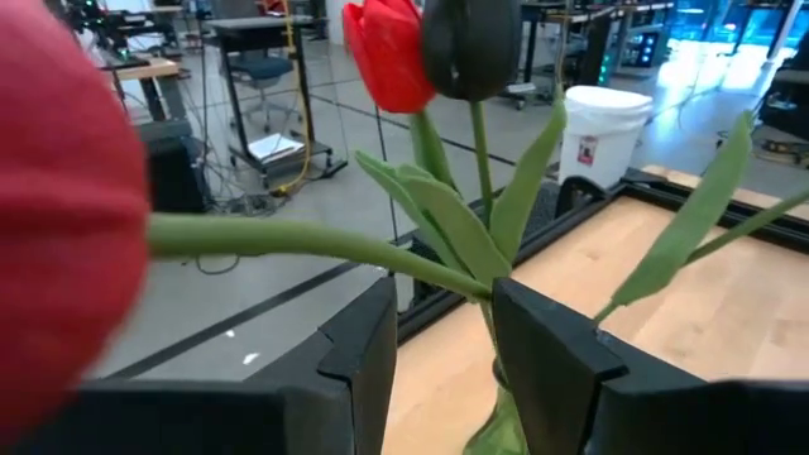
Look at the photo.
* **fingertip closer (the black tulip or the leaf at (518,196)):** The leaf.
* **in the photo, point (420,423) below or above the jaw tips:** Below.
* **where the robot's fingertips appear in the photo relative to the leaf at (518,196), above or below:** Below.
